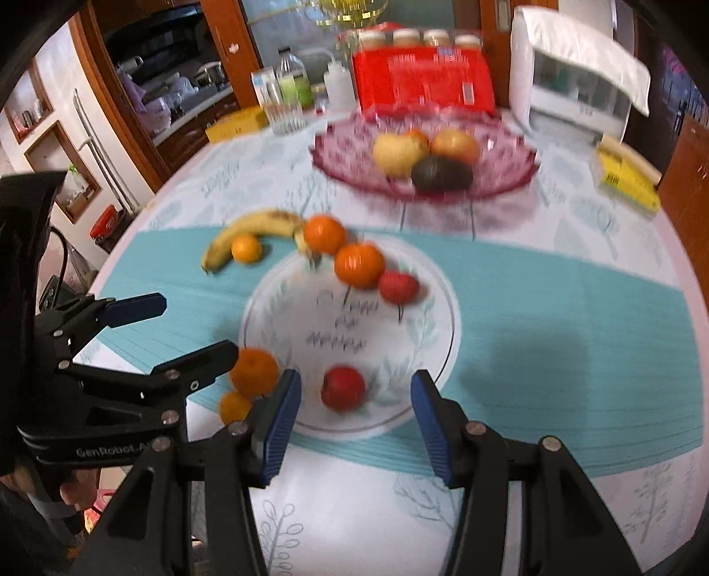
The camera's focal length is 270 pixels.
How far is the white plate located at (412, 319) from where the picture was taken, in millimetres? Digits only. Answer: 228
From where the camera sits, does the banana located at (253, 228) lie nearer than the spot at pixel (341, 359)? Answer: No.
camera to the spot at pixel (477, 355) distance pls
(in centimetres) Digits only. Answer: 20.2
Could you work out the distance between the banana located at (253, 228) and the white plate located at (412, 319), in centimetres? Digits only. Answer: 20.6
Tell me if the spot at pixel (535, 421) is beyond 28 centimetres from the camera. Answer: No.
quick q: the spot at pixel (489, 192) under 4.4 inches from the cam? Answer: No.
